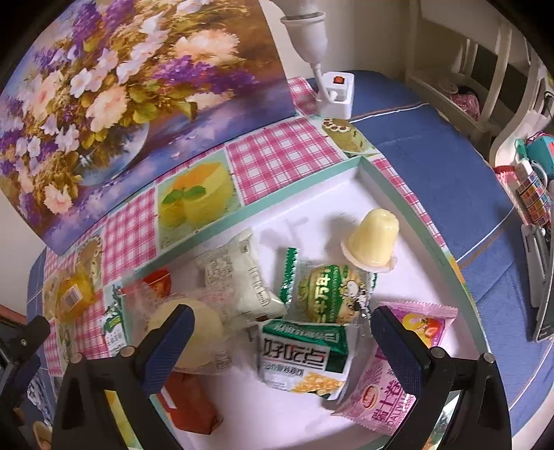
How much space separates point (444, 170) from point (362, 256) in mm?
176

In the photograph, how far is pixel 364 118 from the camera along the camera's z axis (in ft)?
0.813

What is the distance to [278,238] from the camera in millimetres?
198

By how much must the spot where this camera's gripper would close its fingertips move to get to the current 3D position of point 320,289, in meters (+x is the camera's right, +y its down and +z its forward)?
(0.028, -0.003, 0.022)

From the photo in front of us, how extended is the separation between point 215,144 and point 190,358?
27.0cm

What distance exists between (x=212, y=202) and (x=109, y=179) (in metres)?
0.200

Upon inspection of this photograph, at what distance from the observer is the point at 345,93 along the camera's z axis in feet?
0.712

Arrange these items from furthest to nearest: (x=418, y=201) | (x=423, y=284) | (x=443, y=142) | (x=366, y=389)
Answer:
(x=443, y=142), (x=418, y=201), (x=423, y=284), (x=366, y=389)

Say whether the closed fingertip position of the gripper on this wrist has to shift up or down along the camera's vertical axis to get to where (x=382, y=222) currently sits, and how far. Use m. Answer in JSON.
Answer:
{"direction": "up", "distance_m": 0.052}

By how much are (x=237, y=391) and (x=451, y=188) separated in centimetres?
30.8

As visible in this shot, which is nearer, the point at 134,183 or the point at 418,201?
the point at 418,201

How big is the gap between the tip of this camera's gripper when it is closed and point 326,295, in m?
0.039

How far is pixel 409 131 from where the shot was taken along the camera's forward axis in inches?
8.84

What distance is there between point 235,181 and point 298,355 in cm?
19.7

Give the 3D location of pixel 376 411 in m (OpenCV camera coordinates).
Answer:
(0.064, 0.112, 0.098)

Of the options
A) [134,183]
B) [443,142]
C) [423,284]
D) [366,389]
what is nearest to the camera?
[366,389]

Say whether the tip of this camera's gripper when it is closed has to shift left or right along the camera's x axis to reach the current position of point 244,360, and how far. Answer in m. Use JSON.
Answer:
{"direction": "left", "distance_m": 0.032}

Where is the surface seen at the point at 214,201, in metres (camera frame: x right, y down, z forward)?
(-0.076, -0.049, 0.235)

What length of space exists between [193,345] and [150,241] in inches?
6.76

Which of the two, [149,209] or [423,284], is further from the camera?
[149,209]

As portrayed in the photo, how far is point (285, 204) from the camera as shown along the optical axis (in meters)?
0.200

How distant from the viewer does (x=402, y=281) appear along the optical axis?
16.0 cm

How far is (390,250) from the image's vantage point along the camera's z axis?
0.147 m

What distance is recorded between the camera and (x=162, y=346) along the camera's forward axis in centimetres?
6.9

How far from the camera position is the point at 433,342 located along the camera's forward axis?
10.3cm

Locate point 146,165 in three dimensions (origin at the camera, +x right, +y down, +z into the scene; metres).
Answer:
(-0.201, -0.117, 0.257)

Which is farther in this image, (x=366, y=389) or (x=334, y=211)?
(x=334, y=211)
